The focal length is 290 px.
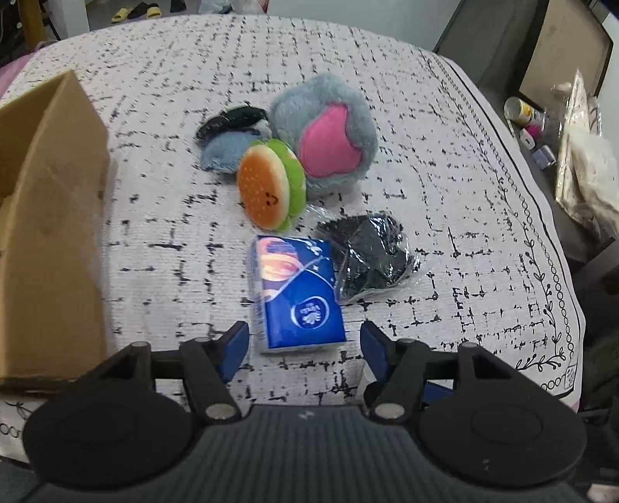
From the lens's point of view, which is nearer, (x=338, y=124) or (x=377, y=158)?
(x=338, y=124)

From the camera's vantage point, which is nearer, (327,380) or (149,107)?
(327,380)

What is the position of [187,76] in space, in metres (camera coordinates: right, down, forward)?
(-0.142, -0.218, 0.274)

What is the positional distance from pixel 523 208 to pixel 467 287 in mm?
176

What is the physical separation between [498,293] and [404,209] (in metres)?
0.125

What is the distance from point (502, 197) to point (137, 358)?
38.6cm

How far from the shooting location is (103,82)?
25.4cm

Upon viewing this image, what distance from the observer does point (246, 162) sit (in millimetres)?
179

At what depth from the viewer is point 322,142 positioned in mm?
176

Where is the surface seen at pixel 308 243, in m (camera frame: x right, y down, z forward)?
(0.002, -0.009, 0.183)

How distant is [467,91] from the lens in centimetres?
39.3

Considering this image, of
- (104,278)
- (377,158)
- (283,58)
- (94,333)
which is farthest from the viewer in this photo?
(283,58)

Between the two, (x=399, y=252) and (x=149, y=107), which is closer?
(x=399, y=252)

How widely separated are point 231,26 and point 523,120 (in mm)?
648

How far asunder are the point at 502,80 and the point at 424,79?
31.4 cm

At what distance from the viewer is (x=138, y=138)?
8.55 inches

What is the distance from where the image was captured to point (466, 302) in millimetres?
222

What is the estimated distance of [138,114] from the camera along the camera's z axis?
0.234m

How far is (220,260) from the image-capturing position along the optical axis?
0.610 ft

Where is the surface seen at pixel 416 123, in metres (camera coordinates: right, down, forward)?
(0.141, -0.171, 0.318)

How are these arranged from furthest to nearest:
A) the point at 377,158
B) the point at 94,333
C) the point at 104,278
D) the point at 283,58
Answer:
the point at 283,58 → the point at 377,158 → the point at 104,278 → the point at 94,333

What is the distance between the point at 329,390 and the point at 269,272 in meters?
0.084

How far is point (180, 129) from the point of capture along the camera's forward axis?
235 mm
